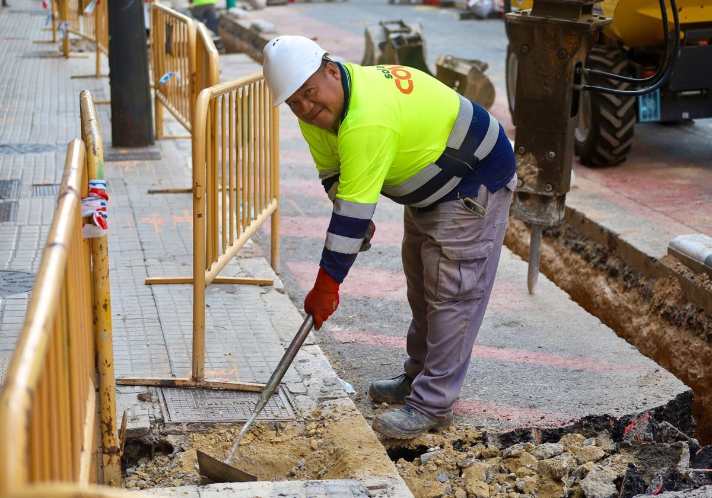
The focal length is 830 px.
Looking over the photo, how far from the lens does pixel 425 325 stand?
420 cm

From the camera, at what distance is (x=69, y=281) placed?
7.30 feet

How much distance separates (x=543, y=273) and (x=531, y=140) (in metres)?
1.93

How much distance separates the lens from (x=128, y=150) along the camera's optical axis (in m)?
8.51

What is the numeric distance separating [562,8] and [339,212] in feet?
8.66

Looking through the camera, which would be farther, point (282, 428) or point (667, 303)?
point (667, 303)

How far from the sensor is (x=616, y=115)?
8.27 m

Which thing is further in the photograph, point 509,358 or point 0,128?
point 0,128

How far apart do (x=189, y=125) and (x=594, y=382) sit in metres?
4.17

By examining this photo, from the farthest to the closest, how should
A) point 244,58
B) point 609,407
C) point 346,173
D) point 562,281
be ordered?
point 244,58, point 562,281, point 609,407, point 346,173

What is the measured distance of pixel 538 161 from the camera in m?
5.52

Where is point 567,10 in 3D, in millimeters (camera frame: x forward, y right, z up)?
(5125, 1300, 1464)

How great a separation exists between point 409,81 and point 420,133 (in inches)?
9.3

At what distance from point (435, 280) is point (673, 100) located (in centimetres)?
557

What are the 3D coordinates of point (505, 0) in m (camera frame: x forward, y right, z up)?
(10.65, 1.91, 3.18)

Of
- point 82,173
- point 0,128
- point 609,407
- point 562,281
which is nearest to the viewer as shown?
point 82,173

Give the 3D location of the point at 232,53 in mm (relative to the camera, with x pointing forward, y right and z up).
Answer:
(20094, -2966, 4725)

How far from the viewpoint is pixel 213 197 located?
4.32 metres

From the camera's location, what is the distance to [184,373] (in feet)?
13.6

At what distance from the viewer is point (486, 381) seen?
14.6 ft

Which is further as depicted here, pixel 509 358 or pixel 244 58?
pixel 244 58

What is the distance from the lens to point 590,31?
507 centimetres

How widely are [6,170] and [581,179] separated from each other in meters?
5.44
